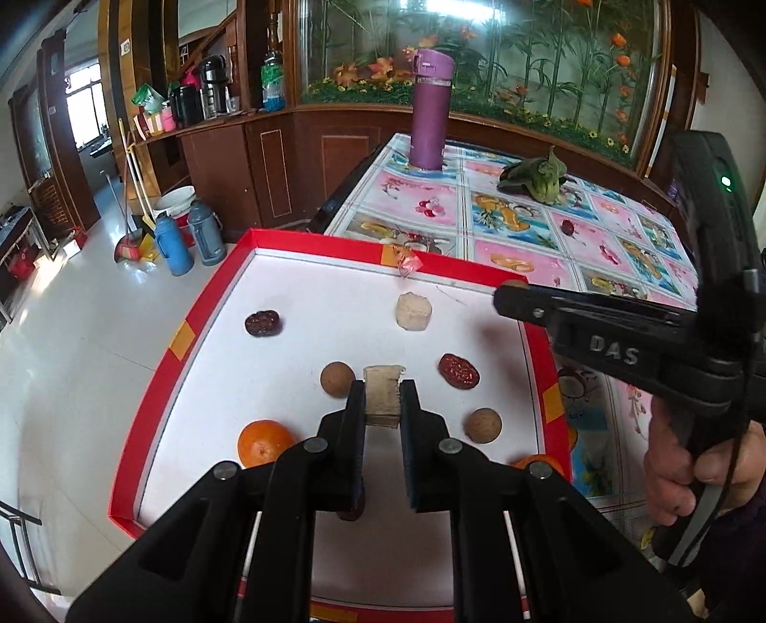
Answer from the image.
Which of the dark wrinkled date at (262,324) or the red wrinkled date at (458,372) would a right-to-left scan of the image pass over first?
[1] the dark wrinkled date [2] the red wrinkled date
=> 2
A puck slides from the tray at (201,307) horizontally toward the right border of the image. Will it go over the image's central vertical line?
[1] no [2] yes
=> 2
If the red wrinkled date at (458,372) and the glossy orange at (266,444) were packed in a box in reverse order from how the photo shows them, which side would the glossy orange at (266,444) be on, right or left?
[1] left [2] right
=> 2
